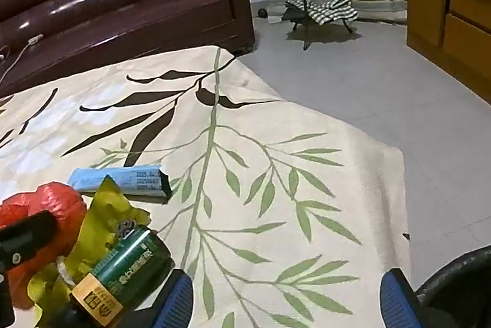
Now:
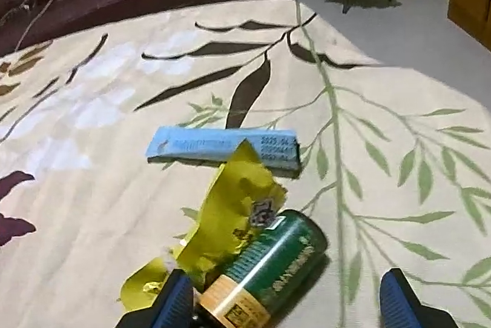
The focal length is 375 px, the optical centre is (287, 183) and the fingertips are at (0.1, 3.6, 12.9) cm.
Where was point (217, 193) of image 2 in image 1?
[91, 216]
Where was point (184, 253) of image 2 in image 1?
[70, 261]
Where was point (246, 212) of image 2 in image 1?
[112, 230]
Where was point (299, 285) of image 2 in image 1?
[146, 282]
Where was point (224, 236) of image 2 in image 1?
[98, 247]
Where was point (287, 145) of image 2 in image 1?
[153, 176]
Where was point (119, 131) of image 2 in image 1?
[47, 173]
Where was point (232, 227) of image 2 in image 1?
[104, 241]
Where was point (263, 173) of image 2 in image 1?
[122, 199]
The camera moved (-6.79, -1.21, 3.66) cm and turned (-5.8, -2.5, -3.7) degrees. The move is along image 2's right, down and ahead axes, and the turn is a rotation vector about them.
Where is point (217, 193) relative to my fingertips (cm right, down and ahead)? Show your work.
Same point in image 1: (91, 216)
Lens distortion: too large to triangulate
Depth ~ 14.0 cm
Right of the camera = (x - centre x) * depth / focal length = (217 - 287) * 14.0 / 375 = -2.6 cm
Down from the camera = (y - centre y) * depth / focal length = (193 - 183) * 14.0 / 375 = 0.4 cm
Offset = (right, down, depth) - fingertips = (-2.6, 0.4, 14.0) - (0.1, 3.6, 12.9) = (-2.7, -3.2, 1.1) cm
If I closed now, would that point be between the fingertips? no
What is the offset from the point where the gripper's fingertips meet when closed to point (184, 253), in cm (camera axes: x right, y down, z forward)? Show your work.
Same point in image 1: (70, 261)
Lens distortion: too large to triangulate
Depth ~ 13.5 cm
Right of the camera = (x - centre x) * depth / focal length = (184 - 287) * 13.5 / 375 = -3.7 cm
Down from the camera = (y - centre y) * depth / focal length = (253 - 183) * 13.5 / 375 = 2.5 cm
Offset = (right, down, depth) - fingertips = (-3.7, 2.5, 13.5) - (0.1, 3.6, 12.9) = (-3.8, -1.1, 0.6) cm
If I closed now, would that point be between the fingertips? maybe
